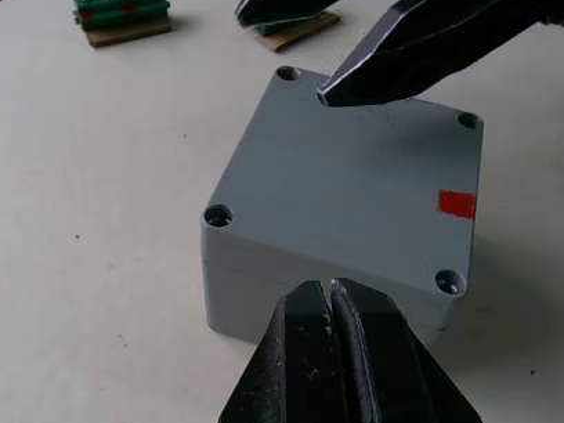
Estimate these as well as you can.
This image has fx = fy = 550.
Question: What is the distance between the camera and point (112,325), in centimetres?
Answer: Depth: 18.2 cm.

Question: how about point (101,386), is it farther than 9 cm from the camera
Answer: Yes

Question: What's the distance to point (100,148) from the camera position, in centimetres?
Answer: About 23.5 cm.

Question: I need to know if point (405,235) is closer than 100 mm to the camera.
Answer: No

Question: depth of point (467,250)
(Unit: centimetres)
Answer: Roughly 14.4 cm from the viewpoint.

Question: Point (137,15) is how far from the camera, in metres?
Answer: That's 0.287 m.

